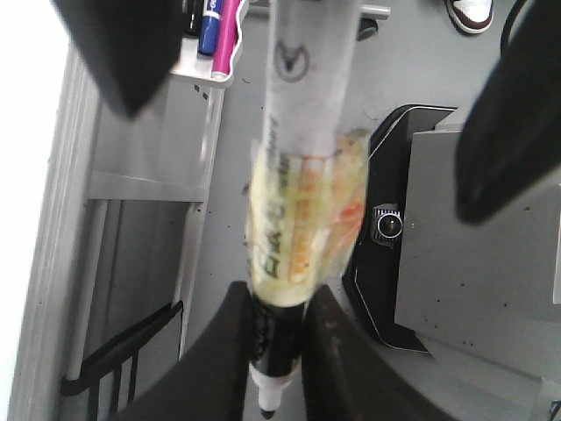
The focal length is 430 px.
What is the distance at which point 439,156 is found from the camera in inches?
28.93

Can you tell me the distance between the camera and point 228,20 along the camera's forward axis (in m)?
0.372

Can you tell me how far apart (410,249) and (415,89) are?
44.9 centimetres

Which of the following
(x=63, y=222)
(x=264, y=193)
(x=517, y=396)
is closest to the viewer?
(x=264, y=193)

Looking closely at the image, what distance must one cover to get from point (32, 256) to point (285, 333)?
16.6 centimetres

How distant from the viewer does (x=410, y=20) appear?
1.057 metres

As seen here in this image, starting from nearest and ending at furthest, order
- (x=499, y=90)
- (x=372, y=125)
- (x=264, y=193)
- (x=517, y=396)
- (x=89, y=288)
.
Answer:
(x=499, y=90), (x=264, y=193), (x=89, y=288), (x=517, y=396), (x=372, y=125)

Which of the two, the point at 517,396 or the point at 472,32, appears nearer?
the point at 517,396

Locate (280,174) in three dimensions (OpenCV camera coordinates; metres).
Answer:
(0.000, -0.004, 0.085)

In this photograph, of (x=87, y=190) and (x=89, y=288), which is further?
(x=89, y=288)

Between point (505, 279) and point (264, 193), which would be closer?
point (264, 193)

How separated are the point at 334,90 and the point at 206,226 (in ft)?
3.261

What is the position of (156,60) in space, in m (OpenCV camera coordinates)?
(-0.021, -0.022, 0.073)

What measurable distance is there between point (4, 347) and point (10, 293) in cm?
2.6

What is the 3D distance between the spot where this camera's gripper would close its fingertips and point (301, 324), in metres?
0.014

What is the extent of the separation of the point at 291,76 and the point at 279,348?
0.064 meters

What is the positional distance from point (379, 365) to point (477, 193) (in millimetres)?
35

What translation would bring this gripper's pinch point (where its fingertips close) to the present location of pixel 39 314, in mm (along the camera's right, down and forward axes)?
(-119, 27, 101)

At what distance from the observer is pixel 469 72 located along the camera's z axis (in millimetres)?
1046

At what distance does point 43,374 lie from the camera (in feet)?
0.721

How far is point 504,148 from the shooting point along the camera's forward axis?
0.057 metres

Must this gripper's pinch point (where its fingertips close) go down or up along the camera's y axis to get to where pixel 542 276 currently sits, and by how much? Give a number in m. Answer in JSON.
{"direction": "down", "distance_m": 0.059}

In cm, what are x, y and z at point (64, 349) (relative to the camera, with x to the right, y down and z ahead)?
(-11.3, 8.2, 22.9)

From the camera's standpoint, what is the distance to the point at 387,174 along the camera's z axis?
917 millimetres

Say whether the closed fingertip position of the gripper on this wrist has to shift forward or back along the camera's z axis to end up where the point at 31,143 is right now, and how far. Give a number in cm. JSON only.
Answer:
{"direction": "forward", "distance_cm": 9.3}

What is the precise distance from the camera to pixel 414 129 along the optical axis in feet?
3.022

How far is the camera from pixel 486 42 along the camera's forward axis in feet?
3.435
